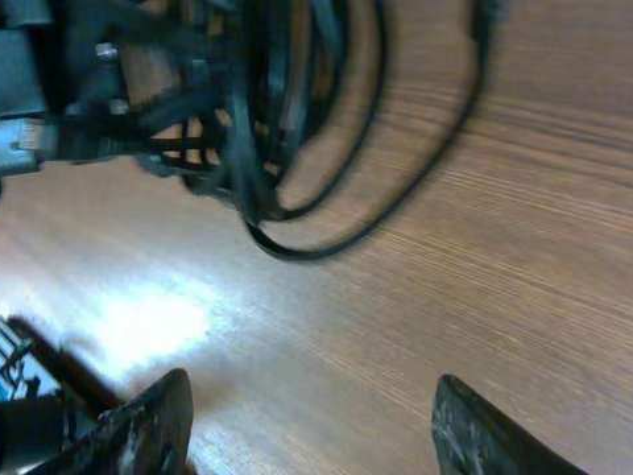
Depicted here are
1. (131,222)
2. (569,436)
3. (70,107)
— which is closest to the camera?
(70,107)

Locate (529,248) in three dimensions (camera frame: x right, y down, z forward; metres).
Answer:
(0.129, 0.007, 0.258)

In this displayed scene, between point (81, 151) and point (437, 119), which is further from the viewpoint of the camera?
point (437, 119)

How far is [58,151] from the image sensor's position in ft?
0.50

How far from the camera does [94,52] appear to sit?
0.530 ft

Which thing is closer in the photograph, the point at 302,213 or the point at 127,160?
the point at 302,213

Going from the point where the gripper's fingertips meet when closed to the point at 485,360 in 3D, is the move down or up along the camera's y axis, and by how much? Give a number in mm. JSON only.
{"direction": "down", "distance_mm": 41}

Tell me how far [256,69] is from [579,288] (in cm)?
21.1

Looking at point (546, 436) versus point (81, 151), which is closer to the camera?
point (81, 151)

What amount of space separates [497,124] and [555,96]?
0.04 m

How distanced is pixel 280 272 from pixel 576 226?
0.689 ft

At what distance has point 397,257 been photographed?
11.81 inches

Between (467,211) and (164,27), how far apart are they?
0.674 feet

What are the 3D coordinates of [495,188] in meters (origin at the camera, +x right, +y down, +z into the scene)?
(0.114, -0.032, 0.274)

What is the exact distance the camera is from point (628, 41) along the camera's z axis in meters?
0.25

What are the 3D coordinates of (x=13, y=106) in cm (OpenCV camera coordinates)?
(-10.3, -4.5, 14.4)

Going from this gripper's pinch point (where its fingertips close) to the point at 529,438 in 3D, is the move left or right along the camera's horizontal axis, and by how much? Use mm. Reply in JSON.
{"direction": "right", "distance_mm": 33}

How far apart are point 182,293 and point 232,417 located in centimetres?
12.2

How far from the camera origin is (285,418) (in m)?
0.33

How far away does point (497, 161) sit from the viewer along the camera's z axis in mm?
276

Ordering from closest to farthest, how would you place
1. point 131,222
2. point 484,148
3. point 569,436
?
1. point 569,436
2. point 484,148
3. point 131,222

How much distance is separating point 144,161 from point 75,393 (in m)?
0.34

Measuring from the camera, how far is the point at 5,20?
0.14 metres

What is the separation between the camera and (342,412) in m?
0.30

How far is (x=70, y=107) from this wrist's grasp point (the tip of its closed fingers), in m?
0.14

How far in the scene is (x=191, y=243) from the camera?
405mm

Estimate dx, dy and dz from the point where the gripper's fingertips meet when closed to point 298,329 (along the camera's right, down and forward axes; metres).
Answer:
(-0.013, 0.036, 0.237)
